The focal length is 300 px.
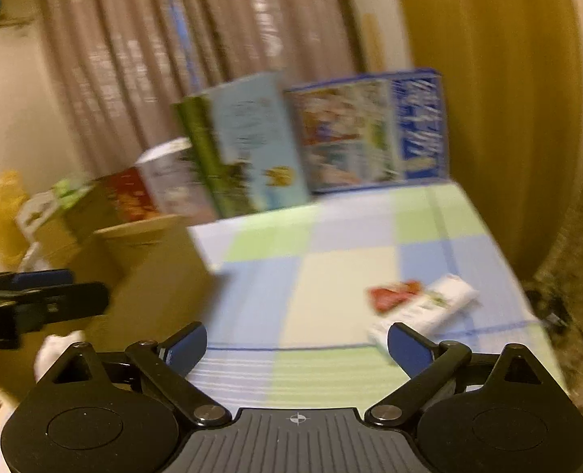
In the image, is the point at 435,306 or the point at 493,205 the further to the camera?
the point at 493,205

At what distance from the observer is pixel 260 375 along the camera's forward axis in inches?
12.27

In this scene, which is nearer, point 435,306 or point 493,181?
point 435,306

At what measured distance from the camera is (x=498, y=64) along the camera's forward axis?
1.526 feet

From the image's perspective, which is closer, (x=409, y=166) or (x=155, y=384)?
(x=155, y=384)

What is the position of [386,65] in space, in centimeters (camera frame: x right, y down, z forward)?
(28.4, -52.5, 78.1)

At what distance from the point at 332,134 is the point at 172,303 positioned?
408 millimetres

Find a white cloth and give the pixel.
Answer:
(54, 349)

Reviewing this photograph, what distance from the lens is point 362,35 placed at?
1.13m

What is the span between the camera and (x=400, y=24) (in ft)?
1.60

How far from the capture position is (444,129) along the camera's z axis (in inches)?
19.06

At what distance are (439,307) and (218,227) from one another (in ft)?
1.55

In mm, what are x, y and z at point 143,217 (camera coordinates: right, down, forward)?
(-360, -49, 673)

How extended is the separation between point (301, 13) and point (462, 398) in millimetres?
1537

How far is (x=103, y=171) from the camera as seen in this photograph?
68.15 inches

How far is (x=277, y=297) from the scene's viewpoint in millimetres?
410

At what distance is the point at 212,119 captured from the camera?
1.695ft

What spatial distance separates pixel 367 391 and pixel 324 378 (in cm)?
4.9
